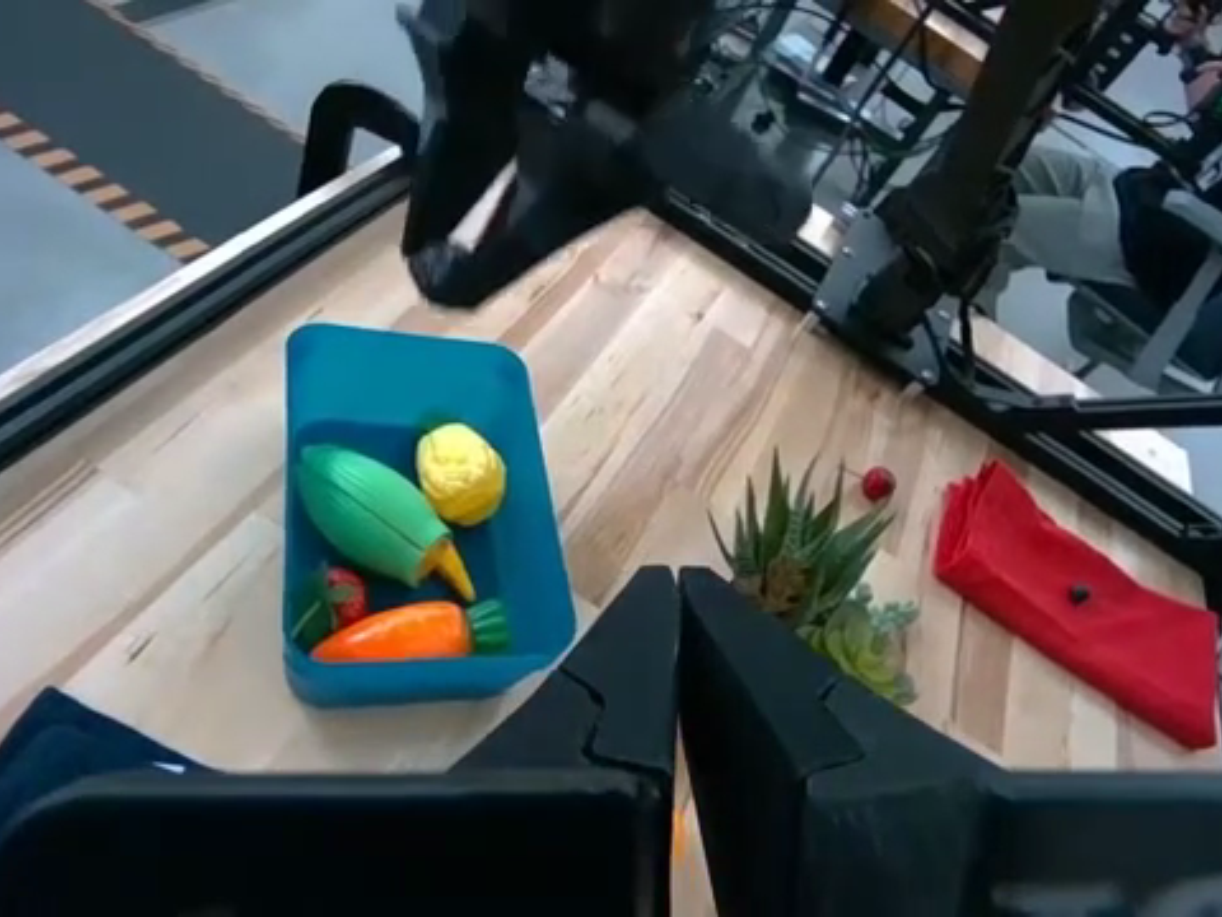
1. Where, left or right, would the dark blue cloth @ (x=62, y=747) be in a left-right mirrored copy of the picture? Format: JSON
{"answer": "right"}
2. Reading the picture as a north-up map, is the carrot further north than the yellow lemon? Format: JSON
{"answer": "no"}
